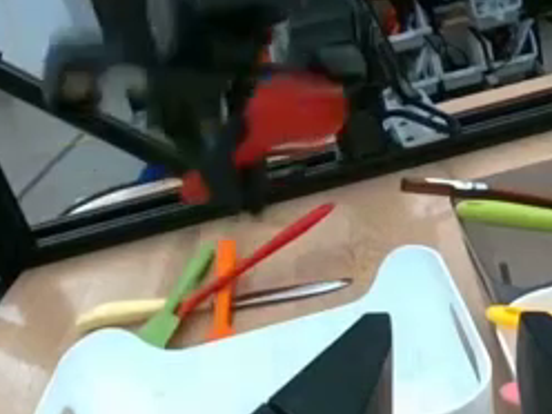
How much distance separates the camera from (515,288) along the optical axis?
43.4cm

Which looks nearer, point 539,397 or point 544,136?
point 539,397

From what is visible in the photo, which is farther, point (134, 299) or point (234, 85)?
point (134, 299)

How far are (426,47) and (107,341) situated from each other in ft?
6.50

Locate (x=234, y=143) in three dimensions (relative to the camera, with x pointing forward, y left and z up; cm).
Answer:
(41.1, 2.1, 3.5)

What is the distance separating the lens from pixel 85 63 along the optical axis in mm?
386

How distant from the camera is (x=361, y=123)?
0.71 m

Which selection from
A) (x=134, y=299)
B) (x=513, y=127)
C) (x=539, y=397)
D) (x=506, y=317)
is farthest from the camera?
(x=513, y=127)

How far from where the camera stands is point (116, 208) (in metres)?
0.77

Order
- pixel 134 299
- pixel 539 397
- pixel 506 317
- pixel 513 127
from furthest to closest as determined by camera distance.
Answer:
pixel 513 127 > pixel 134 299 > pixel 506 317 > pixel 539 397

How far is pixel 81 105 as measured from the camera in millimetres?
420

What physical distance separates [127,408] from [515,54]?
7.230 ft

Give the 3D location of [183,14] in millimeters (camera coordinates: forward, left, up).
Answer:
(386, 46, 100)

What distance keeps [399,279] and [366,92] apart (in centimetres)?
36.1

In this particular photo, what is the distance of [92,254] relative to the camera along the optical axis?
0.74m

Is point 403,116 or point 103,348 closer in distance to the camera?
point 103,348

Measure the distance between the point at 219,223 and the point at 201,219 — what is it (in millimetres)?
23

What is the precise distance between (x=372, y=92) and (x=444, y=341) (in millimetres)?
384

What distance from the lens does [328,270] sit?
0.56 metres

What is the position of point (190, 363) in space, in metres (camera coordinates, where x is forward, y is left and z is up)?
(0.393, 0.044, -0.084)

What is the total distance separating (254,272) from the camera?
0.59 m

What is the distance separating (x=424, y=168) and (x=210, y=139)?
334 mm

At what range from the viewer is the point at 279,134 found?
16.68 inches
